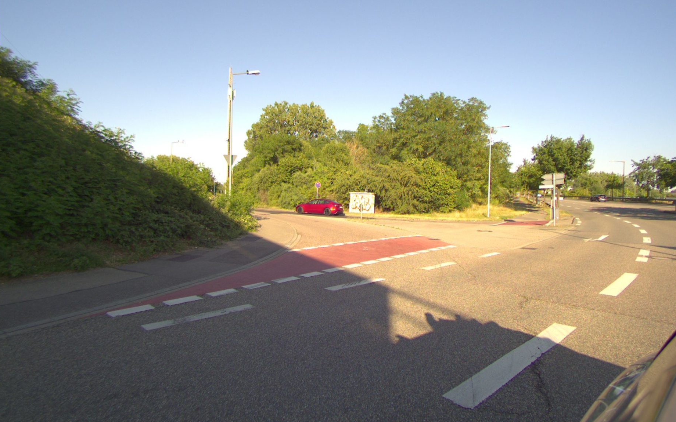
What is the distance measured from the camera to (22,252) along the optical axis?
6.60 meters

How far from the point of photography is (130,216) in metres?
9.44

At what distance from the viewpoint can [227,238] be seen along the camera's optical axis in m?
12.3

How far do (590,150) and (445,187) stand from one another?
1469cm

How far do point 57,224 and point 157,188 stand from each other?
5.10 meters

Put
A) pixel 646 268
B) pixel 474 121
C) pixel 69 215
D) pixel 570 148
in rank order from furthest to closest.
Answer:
pixel 474 121, pixel 570 148, pixel 646 268, pixel 69 215

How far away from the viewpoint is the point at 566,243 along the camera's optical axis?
1405 cm

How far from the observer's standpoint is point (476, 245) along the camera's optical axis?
12867 millimetres

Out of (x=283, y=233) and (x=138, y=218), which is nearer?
(x=138, y=218)

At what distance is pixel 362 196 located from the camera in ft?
123

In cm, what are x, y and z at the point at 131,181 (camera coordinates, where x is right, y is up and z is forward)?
(-574, 78, 999)

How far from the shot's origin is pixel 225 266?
323 inches

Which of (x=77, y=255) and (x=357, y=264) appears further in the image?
(x=357, y=264)

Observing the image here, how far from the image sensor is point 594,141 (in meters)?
36.1

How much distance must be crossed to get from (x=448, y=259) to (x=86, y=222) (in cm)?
871

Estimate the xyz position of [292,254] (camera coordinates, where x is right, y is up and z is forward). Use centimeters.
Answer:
(-126, -114, 1009)

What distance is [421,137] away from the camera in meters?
44.9

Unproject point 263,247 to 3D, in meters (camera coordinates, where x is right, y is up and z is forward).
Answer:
(-2.24, -1.05, 10.89)

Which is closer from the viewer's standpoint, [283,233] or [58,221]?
[58,221]

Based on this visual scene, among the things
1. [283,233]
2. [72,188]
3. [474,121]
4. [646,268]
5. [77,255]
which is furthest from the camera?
[474,121]

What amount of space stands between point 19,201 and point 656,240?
2090cm

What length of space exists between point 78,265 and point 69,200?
174cm

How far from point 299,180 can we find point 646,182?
2925 inches
